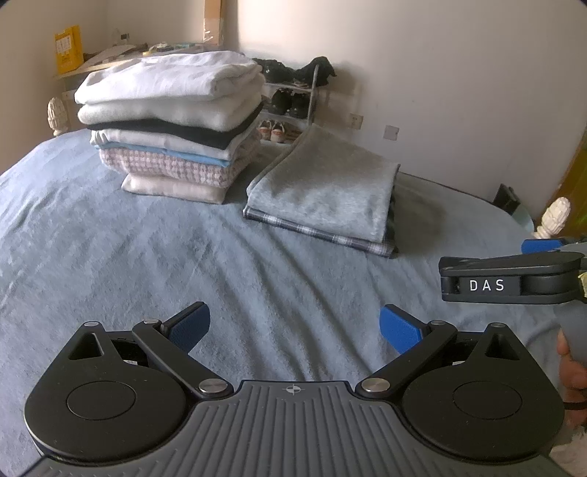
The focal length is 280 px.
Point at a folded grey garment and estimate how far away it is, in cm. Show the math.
Pixel: (326, 187)
Edge pixels: (276, 165), (389, 201)
Size in pixels = √((389 − 276)² + (201 − 165)²) = 119 px
Actual size ≈ 18.8 cm
Distance from the camera = focal length × actual size ÷ size in pixels = 280 × 18.8 ÷ 119 = 44.2 cm
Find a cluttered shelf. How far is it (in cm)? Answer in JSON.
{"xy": [121, 55], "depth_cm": 99.2}
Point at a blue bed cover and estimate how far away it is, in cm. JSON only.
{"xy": [183, 264], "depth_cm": 36.7}
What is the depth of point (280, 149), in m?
0.633
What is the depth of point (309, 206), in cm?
40.5
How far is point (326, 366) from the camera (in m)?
0.292
